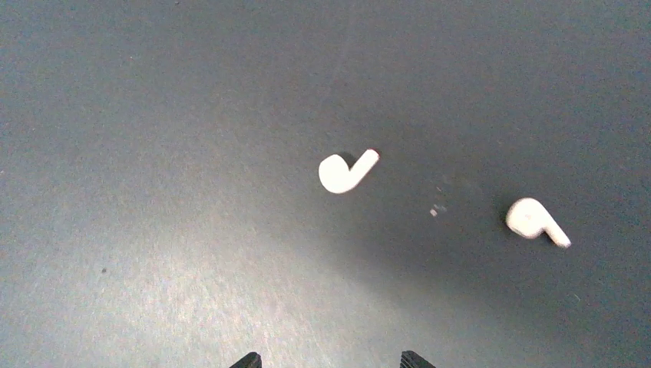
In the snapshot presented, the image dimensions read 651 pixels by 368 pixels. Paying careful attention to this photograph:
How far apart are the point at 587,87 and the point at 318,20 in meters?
0.15

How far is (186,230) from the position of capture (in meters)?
0.18

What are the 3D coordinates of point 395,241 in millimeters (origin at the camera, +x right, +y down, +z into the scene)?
(38, 29, 172)

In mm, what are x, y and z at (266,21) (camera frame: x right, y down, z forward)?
(-31, -91, 183)

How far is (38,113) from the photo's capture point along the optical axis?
0.612 ft

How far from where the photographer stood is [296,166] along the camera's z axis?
177mm

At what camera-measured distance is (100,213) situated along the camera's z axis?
181 mm

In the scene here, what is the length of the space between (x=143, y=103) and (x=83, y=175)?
0.05 meters

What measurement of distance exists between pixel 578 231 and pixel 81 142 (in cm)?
27.0

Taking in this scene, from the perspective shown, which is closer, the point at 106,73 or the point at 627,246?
the point at 627,246

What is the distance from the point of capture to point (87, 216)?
181 mm

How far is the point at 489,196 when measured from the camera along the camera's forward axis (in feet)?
0.56

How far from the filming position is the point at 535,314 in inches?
6.53

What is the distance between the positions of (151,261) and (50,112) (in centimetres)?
10.4

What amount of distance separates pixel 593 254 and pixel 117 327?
0.25 meters

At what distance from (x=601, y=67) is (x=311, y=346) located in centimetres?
21.0

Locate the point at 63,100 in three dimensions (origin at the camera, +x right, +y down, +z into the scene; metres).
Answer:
(-0.146, -0.048, 0.186)

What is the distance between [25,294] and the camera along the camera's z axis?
0.591ft

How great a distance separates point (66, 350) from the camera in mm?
177
